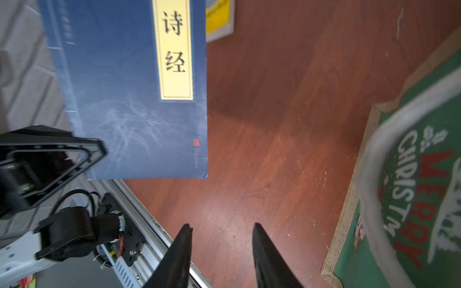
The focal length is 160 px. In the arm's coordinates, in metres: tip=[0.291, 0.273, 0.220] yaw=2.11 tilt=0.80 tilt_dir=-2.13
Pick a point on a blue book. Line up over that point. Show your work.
Blue book: pixel (128, 49)
Where the gripper would land: (277, 201)
Gap right in the image ≈ -0.093 m
Gap up in the image ≈ 0.138 m
Image right, in the arm's axes = (cos(yaw), sin(yaw)) = (cos(2.11), sin(2.11)) = (-0.513, 0.858)
Image up, in the arm's axes = (-sin(yaw), cos(yaw)) = (-0.858, -0.513)
Move = gap right * image right + gap up * image up = -0.093 * (-0.513, 0.858) + 0.138 * (-0.858, -0.513) = (-0.071, -0.151) m
Target = tip + move = (0.291, 0.273) + (-0.071, -0.151) = (0.220, 0.122) m
Distance to move = sqrt((-0.071)^2 + (-0.151)^2) = 0.167 m
Lined up already (within 0.02 m)? 0.167 >= 0.02, so no
